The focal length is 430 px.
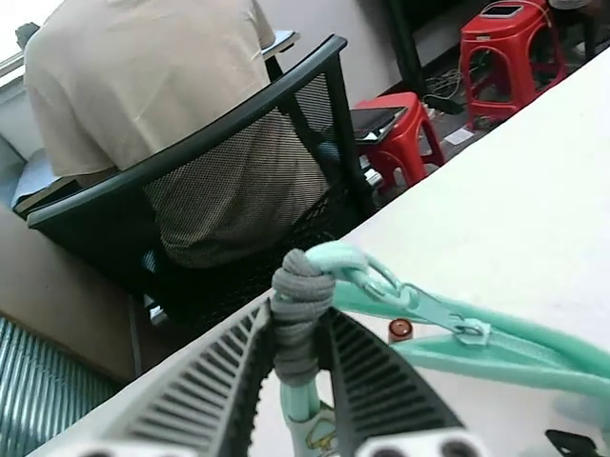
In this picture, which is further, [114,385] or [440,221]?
[114,385]

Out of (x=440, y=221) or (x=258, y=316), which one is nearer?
(x=258, y=316)

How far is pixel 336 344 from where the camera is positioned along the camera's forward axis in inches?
4.25

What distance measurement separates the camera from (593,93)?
627mm

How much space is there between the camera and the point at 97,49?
749mm

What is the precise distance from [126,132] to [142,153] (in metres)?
0.046

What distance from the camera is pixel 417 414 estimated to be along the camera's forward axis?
3.27 inches

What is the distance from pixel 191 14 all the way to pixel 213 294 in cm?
51.9

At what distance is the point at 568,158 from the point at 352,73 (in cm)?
185.5

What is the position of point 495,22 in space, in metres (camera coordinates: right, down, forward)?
(0.753, -0.826, 1.716)

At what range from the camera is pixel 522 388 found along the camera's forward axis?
345mm

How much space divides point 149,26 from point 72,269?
0.845 m

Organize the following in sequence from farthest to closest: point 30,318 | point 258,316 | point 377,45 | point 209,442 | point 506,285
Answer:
point 377,45
point 30,318
point 506,285
point 258,316
point 209,442

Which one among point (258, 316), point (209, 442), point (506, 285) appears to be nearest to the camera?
point (209, 442)

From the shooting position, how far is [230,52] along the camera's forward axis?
833 mm

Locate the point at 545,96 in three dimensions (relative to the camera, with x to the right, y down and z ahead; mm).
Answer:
(376, -209, 676)

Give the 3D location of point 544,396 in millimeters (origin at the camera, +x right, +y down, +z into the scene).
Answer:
(184, 129, 332)

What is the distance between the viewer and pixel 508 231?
48.4cm

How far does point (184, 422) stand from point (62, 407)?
103.5 cm

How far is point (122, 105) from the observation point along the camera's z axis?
2.556ft

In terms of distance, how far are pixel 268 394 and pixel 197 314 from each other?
414 mm

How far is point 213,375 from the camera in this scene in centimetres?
9.9

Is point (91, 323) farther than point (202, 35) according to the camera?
Yes
